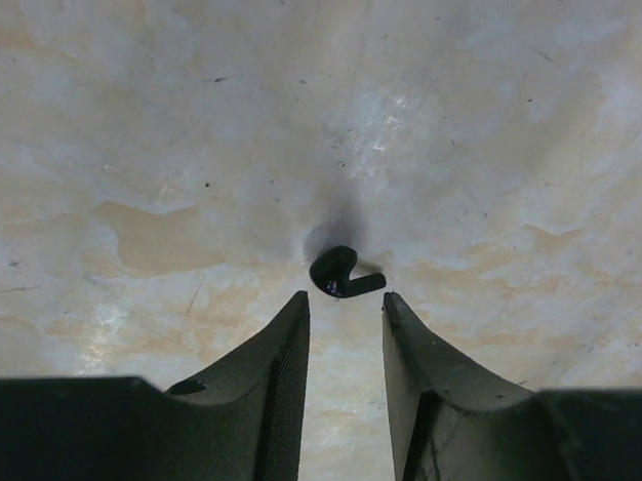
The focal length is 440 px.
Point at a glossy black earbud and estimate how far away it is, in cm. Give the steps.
Position in the image: (331, 267)
Endpoints: (320, 255), (364, 293)
Apparent span = √((364 - 320)² + (293 - 255)²) = 58 px
Actual span ≈ 2.3 cm
Distance = focal length × actual span / apparent span = 440 × 2.3 / 58 = 17.4 cm
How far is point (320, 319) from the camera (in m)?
0.180
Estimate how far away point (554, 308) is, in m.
0.204
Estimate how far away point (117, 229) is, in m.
0.142
